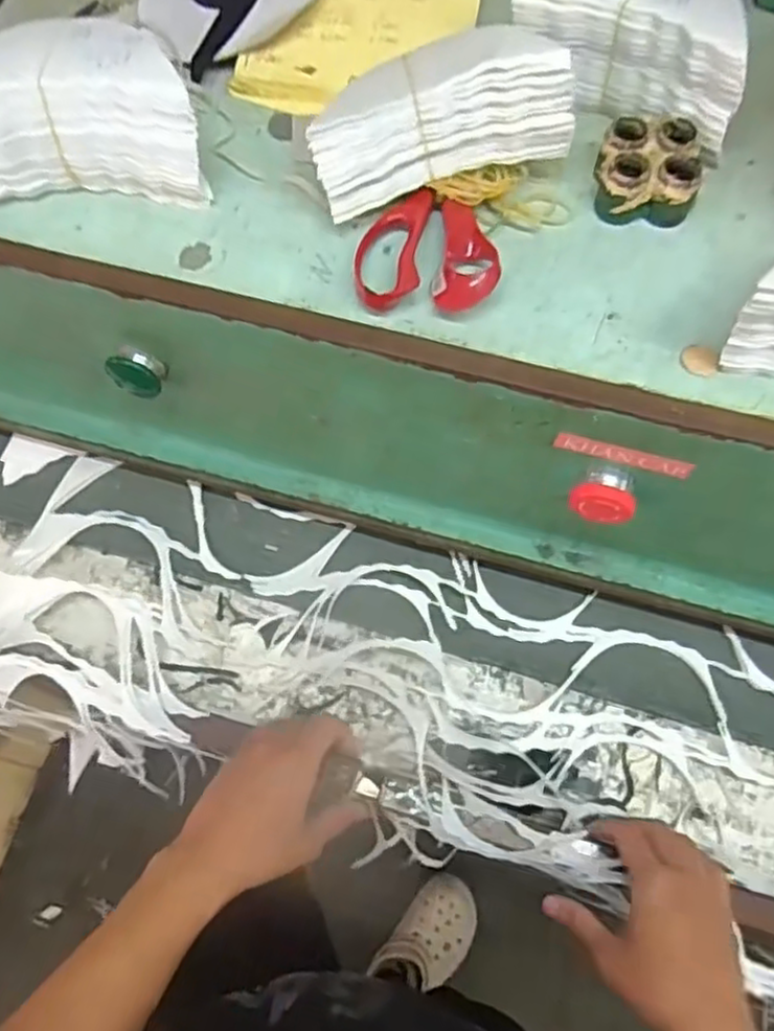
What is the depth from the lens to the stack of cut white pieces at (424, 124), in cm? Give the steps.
Edge pixels: (309, 152), (574, 72)
Actual span parallel to the image plane ≈ 15.7 cm
Span in the image = √((574 - 309)² + (152 - 72)²) = 277 px
Focal length ≈ 730 px
Depth = focal length × actual span / span in the image = 730 × 15.7 / 277 = 41.4 cm
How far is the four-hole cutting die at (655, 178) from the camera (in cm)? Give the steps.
Edge pixels: (660, 117), (660, 228)
Actual span parallel to the image plane ≈ 6.6 cm
Span in the image = 228 - 117 = 111 px
Depth = focal length × actual span / span in the image = 730 × 6.6 / 111 = 43.4 cm
